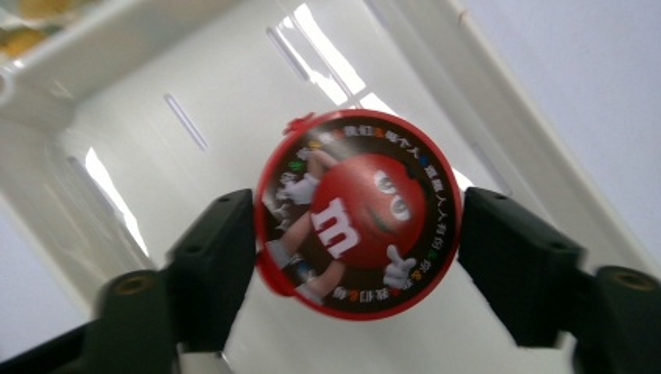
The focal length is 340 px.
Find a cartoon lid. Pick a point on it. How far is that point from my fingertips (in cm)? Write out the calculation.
Where the fingertips would meet: at (356, 206), depth ≈ 11.2 cm
Cartoon lid: at (357, 225), depth ≈ 9.2 cm
Ahead = object depth - fingertip depth = 9.2 - 11.2 = -2.0 cm
Right of the fingertips ≈ -0.1 cm
Down from the fingertips ≈ 0.4 cm
Distance = √(ahead² + right² + down²) = √((-2.0)² + (-0.1)² + 0.4²) = 2.0 cm
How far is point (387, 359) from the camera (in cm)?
17.5
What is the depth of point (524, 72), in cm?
19.9
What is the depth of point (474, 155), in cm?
18.8
